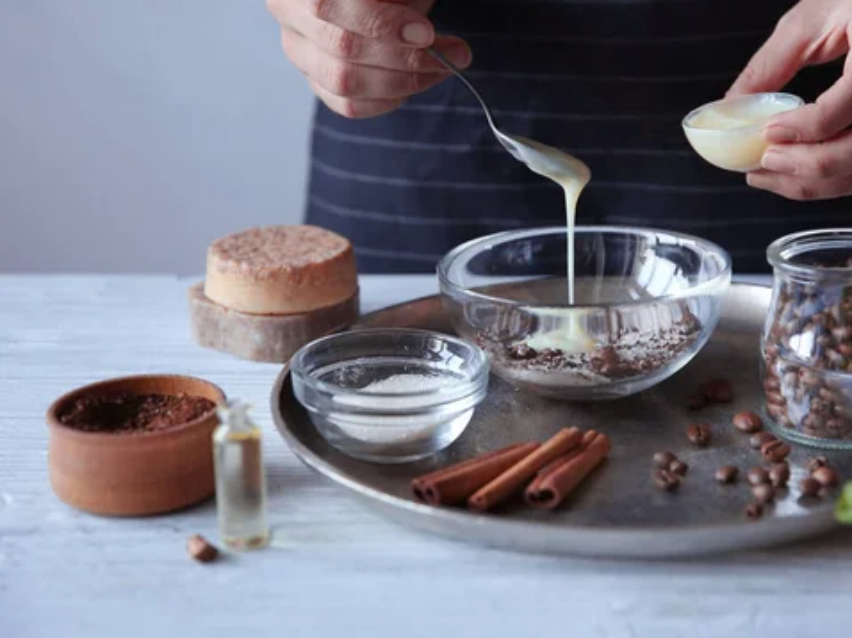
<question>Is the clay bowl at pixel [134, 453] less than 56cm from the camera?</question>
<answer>No.</answer>
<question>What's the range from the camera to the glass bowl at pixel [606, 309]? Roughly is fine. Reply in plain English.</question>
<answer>Its depth is about 98cm.</answer>
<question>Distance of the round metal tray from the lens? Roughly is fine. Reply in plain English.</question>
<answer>Depth: 98cm.</answer>
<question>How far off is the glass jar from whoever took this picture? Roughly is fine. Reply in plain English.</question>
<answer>The depth is 94cm.</answer>
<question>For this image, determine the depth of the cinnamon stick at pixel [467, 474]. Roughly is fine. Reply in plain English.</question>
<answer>Depth: 91cm.</answer>
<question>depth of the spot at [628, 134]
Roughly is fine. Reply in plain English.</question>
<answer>The depth is 131cm.</answer>
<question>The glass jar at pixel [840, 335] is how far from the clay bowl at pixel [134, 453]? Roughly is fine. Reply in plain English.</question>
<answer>33cm or so.</answer>
